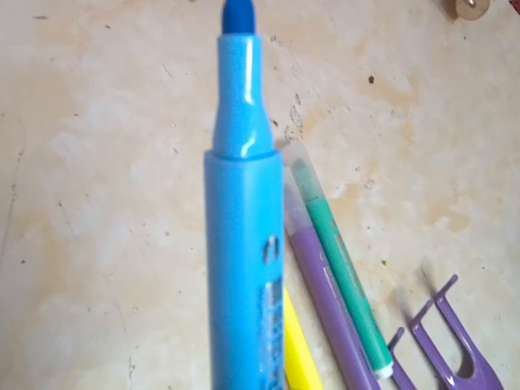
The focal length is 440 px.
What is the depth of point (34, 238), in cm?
19.4
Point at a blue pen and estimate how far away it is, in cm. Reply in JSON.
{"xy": [244, 162], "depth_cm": 6.8}
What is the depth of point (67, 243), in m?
0.199
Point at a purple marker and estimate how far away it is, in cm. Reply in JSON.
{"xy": [301, 236], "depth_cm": 25.0}
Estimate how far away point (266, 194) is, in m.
0.070
